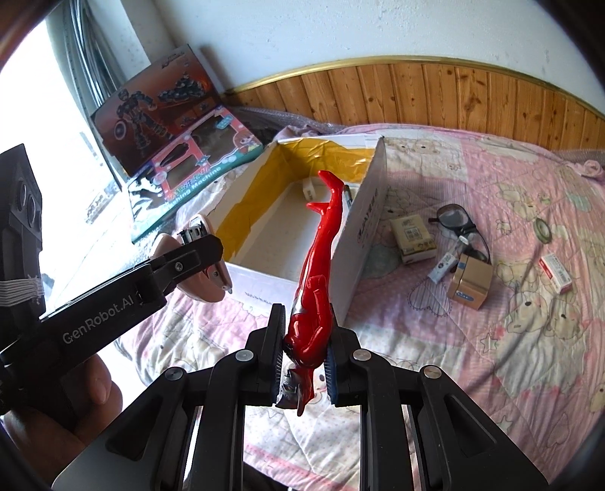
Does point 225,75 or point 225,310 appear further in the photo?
point 225,75

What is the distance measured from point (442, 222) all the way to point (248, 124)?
2.329 ft

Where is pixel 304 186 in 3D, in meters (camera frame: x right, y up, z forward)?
(0.010, 0.132, 0.472)

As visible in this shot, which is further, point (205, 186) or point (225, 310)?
point (205, 186)

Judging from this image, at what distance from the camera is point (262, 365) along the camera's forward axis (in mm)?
75

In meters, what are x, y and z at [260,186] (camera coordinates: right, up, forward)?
(-0.076, 0.126, 0.444)

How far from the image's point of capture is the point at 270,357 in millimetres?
79

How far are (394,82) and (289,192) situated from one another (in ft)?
1.42

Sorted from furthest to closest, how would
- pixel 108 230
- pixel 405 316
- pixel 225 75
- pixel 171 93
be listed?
pixel 108 230 → pixel 225 75 → pixel 171 93 → pixel 405 316

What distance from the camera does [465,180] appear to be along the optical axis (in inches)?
15.10

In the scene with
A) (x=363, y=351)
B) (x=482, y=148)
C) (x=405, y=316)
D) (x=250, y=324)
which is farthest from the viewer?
(x=482, y=148)

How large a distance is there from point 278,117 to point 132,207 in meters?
0.58

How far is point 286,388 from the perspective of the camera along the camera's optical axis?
0.313ft

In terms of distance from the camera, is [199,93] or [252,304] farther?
[199,93]

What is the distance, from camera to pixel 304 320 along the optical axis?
10.0 cm

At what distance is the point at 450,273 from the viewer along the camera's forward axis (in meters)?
0.28

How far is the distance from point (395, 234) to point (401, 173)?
20.3 centimetres

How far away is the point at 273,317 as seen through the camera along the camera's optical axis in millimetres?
104

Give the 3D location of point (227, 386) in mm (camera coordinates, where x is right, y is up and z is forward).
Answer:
(-23, -43, 62)

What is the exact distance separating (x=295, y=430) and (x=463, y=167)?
0.58 meters

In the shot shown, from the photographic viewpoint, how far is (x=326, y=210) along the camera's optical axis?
14.7cm

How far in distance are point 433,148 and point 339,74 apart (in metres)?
0.34

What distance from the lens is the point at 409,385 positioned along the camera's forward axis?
0.07 metres
